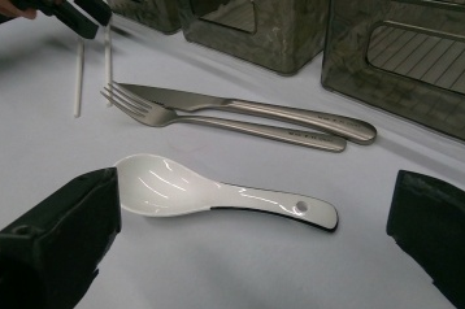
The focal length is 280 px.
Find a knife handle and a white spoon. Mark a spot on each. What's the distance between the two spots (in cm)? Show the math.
Knife handle: at (346, 126), depth ≈ 19.1 cm
White spoon: at (164, 191), depth ≈ 17.6 cm
Difference across the image ≈ 12.7 cm
Depth difference = 19.1 - 17.6 = 1.5 cm
Straight-line distance = √(difference across the image² + depth difference²) = √(12.7² + 1.5²) = 12.8 cm
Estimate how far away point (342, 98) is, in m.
0.216
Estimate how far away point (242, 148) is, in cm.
19.8
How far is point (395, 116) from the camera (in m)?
0.196
